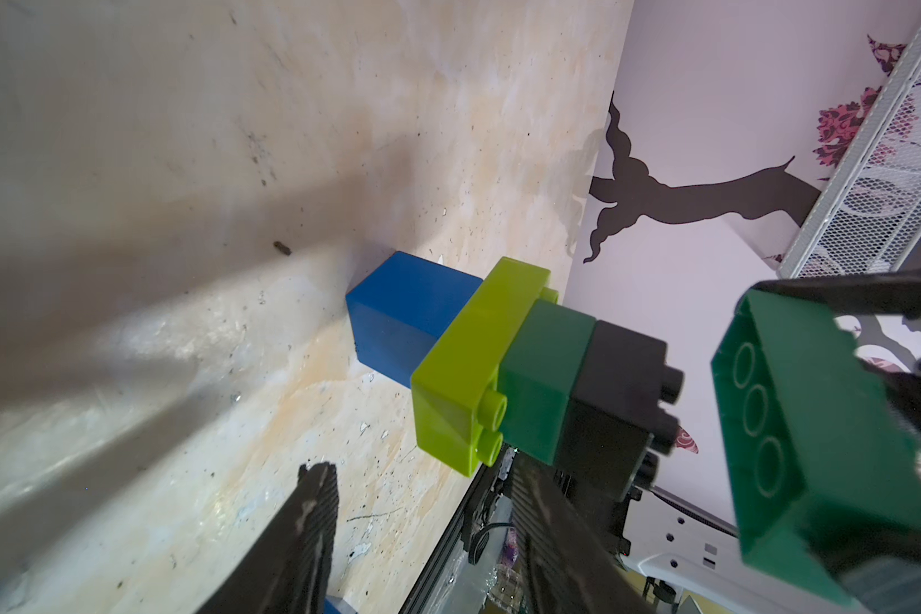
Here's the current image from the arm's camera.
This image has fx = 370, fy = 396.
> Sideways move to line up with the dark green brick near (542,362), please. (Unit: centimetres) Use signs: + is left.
-3.3
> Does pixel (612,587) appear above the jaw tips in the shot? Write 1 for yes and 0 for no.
0
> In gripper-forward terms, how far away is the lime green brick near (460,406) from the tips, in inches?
0.3
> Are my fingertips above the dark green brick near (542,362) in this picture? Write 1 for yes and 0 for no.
0
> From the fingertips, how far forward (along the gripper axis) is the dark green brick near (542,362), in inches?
0.8
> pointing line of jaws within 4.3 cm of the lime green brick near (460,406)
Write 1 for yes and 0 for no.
1
